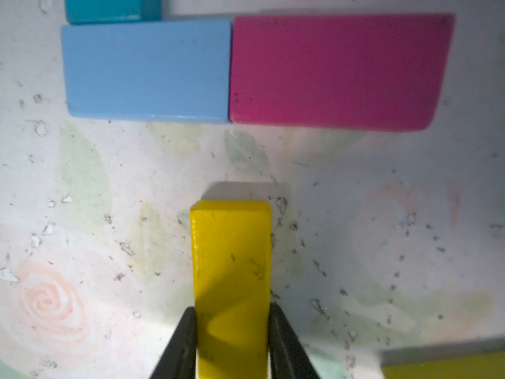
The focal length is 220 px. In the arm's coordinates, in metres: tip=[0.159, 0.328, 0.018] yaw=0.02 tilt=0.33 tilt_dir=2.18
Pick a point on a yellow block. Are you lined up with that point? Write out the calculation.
Yellow block: pixel (229, 224)
Spot straight below the gripper: (235, 312)
Offset right in the picture ≈ -0.001 m
Offset up in the picture ≈ 0.039 m
Picture right, in the arm's axes = (cos(yaw), sin(yaw)) = (cos(0.02), sin(0.02)) = (1.000, 0.020)
Picture up, in the arm's axes = (-sin(yaw), cos(yaw)) = (-0.020, 1.000)
Move = offset right · picture right + offset up · picture up = -0.001 · (1.000, 0.020) + 0.039 · (-0.020, 1.000) = (-0.002, 0.039) m
Target = tip + move = (0.159, 0.328) + (-0.002, 0.039) = (0.157, 0.367) m
Distance to move = √((-0.002)² + 0.039²) = 0.039 m
Lined up (within 0.02 m)? 0.039 ≥ 0.02, so no
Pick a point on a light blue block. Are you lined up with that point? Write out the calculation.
Light blue block: pixel (145, 71)
Spot straight below the gripper: (235, 312)
Offset right in the picture ≈ -0.029 m
Offset up in the picture ≈ 0.088 m
Picture right, in the arm's axes = (cos(yaw), sin(yaw)) = (cos(0.02), sin(0.02)) = (1.000, 0.020)
Picture up, in the arm's axes = (-sin(yaw), cos(yaw)) = (-0.020, 1.000)
Move = offset right · picture right + offset up · picture up = -0.029 · (1.000, 0.020) + 0.088 · (-0.020, 1.000) = (-0.031, 0.087) m
Target = tip + move = (0.159, 0.328) + (-0.031, 0.087) = (0.128, 0.415) m
Distance to move = √((-0.031)² + 0.087²) = 0.092 m
Lined up (within 0.02 m)? 0.092 ≥ 0.02, so no
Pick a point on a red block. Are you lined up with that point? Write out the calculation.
Red block: pixel (333, 71)
Spot straight below the gripper: (235, 312)
Offset right in the picture ≈ 0.029 m
Offset up in the picture ≈ 0.085 m
Picture right, in the arm's axes = (cos(yaw), sin(yaw)) = (cos(0.02), sin(0.02)) = (1.000, 0.020)
Picture up, in the arm's axes = (-sin(yaw), cos(yaw)) = (-0.020, 1.000)
Move = offset right · picture right + offset up · picture up = 0.029 · (1.000, 0.020) + 0.085 · (-0.020, 1.000) = (0.027, 0.086) m
Target = tip + move = (0.159, 0.328) + (0.027, 0.086) = (0.186, 0.414) m
Distance to move = √(0.027² + 0.086²) = 0.090 m
Lined up (within 0.02 m)? 0.090 ≥ 0.02, so no
